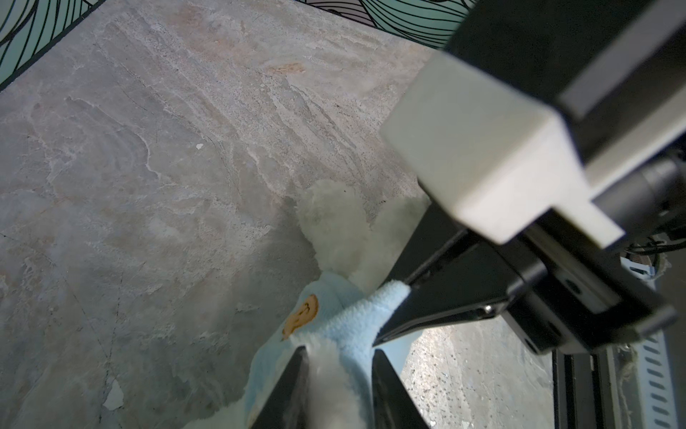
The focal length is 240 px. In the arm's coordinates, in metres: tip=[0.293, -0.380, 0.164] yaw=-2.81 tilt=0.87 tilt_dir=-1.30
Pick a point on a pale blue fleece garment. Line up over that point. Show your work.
Pale blue fleece garment: at (348, 320)
Going straight down, the gripper lands at: (335, 360)
Gap right in the image ≈ 0.006 m
Gap up in the image ≈ 0.014 m
Image right, in the arm's axes = (cos(yaw), sin(yaw)) = (cos(-2.81), sin(-2.81)) = (-0.946, -0.326)
Image up, in the arm's axes = (-sin(yaw), cos(yaw)) = (0.326, -0.946)
Move = gap right · image right + gap up · image up = 0.006 · (-0.946, -0.326) + 0.014 · (0.326, -0.946) = (-0.001, -0.015) m
Target = tip + move = (0.293, -0.380) + (-0.001, -0.015) = (0.292, -0.395) m
Length of the move = √((-0.001)² + (-0.015)²) = 0.015 m
Lined up to begin with (within 0.02 m)? 0.015 < 0.02, so yes
